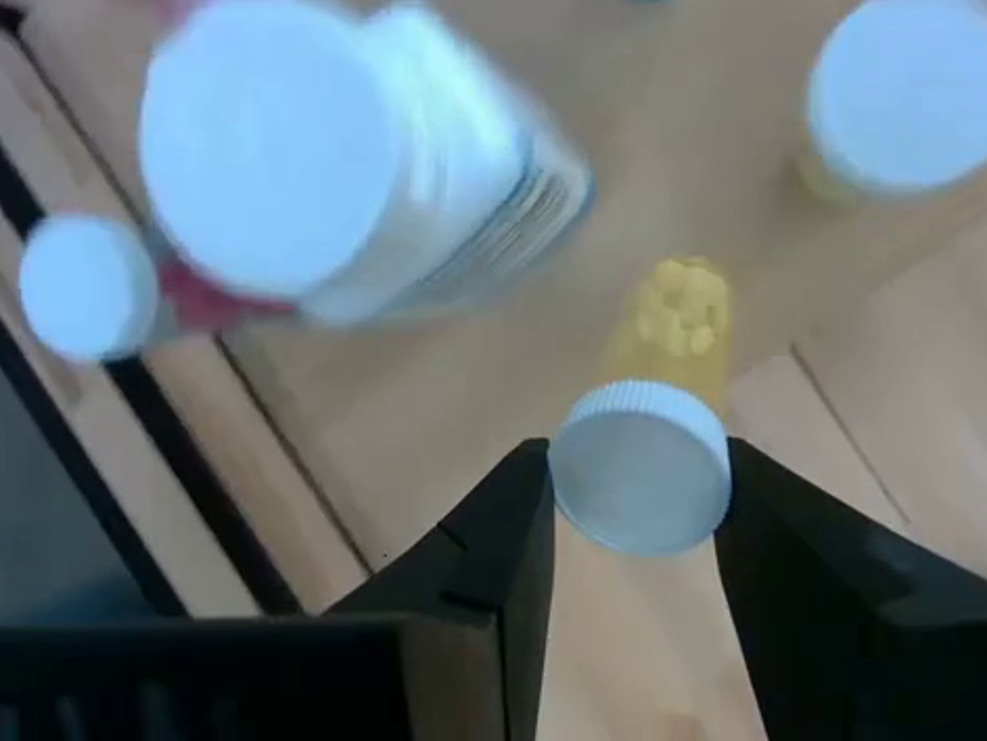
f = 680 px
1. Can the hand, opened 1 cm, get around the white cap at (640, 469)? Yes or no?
no
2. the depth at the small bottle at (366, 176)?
8.6 cm
